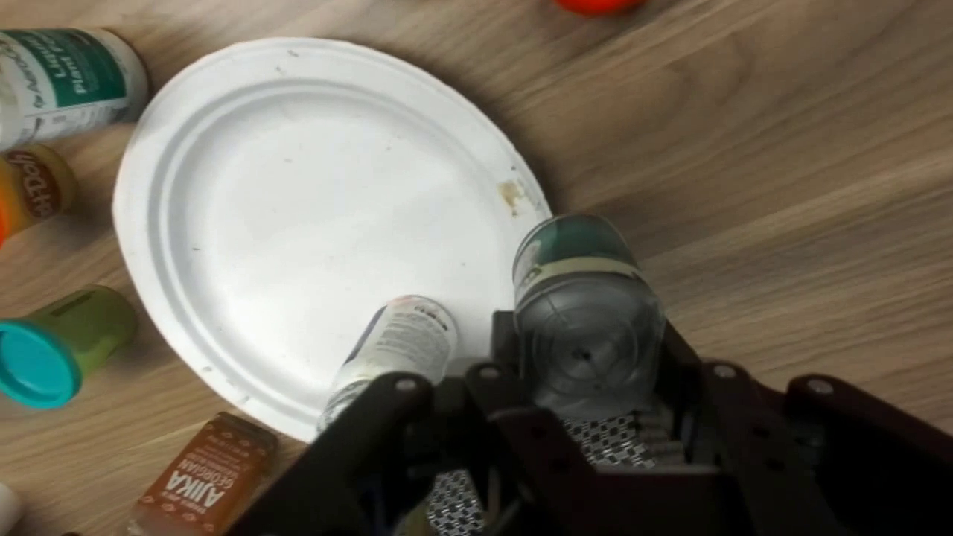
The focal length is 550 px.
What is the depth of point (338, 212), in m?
0.27
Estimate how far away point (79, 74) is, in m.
0.22
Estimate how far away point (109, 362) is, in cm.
33.7
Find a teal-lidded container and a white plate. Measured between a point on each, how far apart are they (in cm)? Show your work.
Teal-lidded container: at (61, 341), depth ~ 26.8 cm
White plate: at (329, 192), depth ~ 26.2 cm
Gap in the image plane ~ 15.1 cm
Depth gap = 26.8 - 26.2 = 0.6 cm
Total distance = sqrt(gap in the image plane**2 + depth gap**2) = sqrt(15.1**2 + 0.6**2) = 15.1 cm
